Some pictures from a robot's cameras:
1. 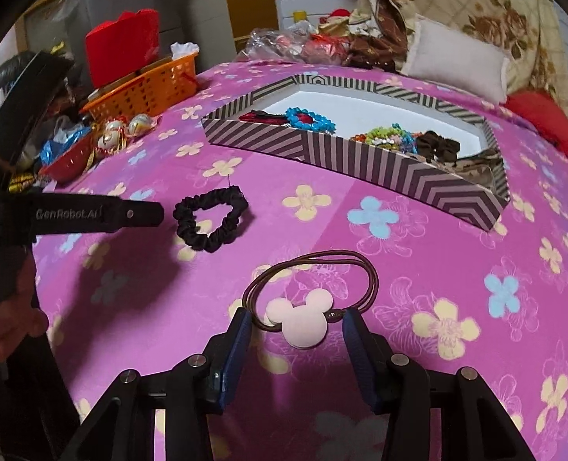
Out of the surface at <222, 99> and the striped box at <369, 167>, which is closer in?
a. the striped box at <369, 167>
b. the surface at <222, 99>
a
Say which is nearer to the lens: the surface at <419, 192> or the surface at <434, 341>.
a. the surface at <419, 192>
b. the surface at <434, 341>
b
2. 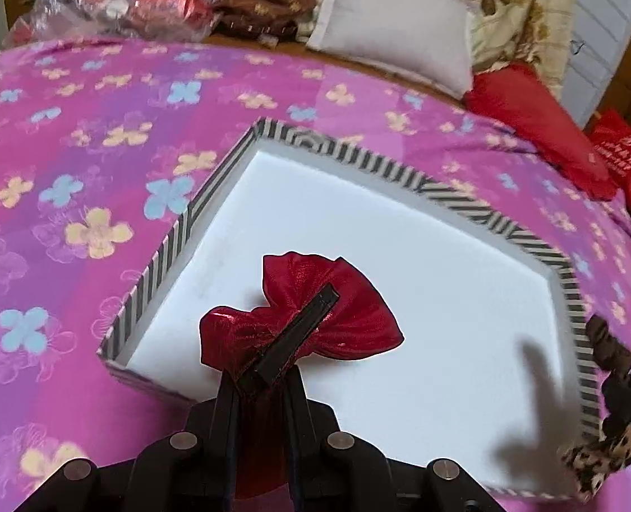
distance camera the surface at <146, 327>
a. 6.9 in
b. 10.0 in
a
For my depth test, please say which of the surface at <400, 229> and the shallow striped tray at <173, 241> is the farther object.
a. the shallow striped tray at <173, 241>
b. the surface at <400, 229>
b
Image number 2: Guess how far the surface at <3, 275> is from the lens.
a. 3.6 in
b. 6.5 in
b
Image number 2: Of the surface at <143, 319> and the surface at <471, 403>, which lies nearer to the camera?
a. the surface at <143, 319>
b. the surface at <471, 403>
a
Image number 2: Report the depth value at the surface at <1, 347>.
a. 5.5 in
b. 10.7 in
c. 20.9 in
a
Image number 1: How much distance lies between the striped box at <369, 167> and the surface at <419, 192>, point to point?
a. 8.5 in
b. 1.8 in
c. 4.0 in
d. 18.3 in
b
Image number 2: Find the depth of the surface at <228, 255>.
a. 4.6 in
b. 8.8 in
b
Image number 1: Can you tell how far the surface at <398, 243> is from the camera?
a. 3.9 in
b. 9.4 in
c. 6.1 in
c
